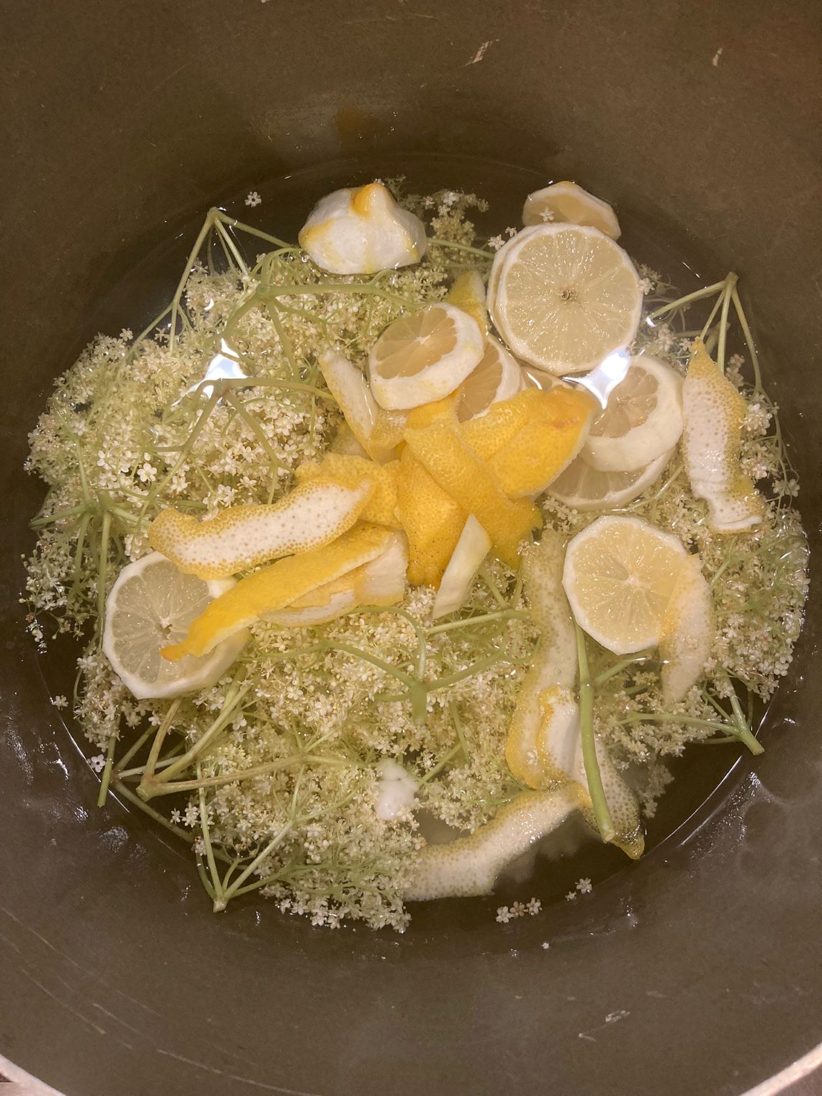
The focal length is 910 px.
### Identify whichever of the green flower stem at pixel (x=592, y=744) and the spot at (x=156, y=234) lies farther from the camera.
spot at (x=156, y=234)

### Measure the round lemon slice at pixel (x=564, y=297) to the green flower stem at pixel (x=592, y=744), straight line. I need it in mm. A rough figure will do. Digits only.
151

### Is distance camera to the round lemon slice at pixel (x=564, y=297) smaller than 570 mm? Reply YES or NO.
YES

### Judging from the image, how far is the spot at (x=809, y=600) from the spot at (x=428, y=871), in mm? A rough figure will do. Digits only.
169

